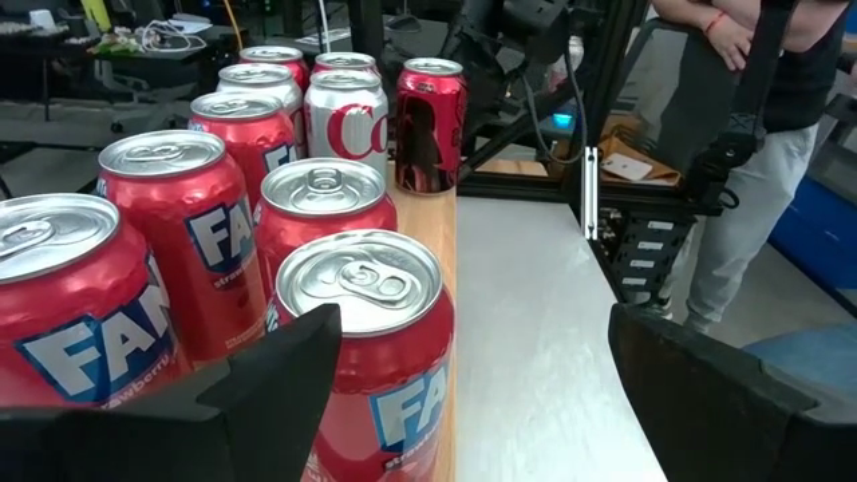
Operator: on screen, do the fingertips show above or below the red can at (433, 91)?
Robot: below
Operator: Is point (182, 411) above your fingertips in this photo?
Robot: no
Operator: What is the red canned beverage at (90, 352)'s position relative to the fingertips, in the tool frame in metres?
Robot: left: 0.129m, down: 0.030m, forward: 0.030m
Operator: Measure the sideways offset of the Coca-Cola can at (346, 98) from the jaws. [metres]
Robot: left: 0.075m
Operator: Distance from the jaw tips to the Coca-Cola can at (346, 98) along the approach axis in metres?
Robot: approx. 0.243m
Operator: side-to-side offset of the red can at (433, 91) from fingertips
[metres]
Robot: left: 0.011m
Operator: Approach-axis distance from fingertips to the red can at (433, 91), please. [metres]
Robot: approx. 0.305m
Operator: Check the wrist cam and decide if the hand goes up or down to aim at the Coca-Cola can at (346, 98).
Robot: up
